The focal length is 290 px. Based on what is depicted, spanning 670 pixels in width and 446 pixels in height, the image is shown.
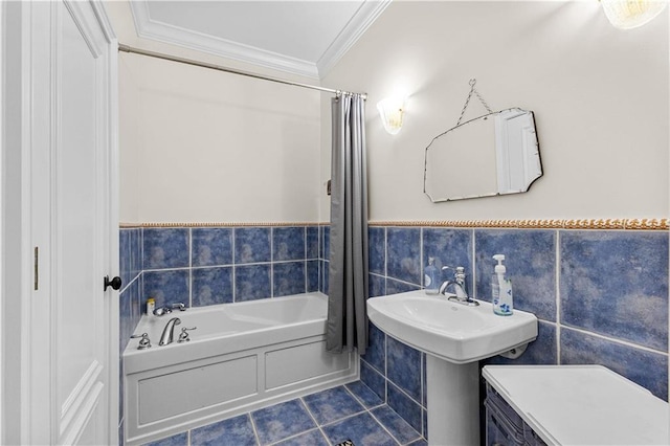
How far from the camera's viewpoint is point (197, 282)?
92.3 inches

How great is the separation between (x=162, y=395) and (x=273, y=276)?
1.16m

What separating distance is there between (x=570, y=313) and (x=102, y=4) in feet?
6.83

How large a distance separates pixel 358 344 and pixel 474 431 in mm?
856

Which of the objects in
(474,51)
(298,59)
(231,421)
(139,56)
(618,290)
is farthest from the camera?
(298,59)

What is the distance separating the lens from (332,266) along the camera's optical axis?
79.0 inches

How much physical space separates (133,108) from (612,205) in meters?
2.53

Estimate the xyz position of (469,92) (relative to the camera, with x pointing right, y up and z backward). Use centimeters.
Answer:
(63, 61, -138)

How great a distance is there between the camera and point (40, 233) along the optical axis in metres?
0.69

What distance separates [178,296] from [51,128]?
1.80 metres

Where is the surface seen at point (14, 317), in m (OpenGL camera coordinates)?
(-0.65, -0.19, -0.60)

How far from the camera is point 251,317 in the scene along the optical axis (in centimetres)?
245

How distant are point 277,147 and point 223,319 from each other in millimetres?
1538

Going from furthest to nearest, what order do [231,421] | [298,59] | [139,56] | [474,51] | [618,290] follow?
[298,59] > [139,56] > [231,421] > [474,51] > [618,290]

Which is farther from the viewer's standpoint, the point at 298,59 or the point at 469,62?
the point at 298,59

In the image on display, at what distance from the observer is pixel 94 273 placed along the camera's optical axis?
1.13 m

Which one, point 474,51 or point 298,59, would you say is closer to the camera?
point 474,51

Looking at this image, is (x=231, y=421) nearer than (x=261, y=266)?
Yes

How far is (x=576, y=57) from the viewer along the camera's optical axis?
999mm

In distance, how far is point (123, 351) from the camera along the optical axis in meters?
1.54

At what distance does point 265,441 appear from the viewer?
157 cm

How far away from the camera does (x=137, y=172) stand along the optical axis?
210 cm

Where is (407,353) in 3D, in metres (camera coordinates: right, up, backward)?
(0.42, -0.75, -1.69)
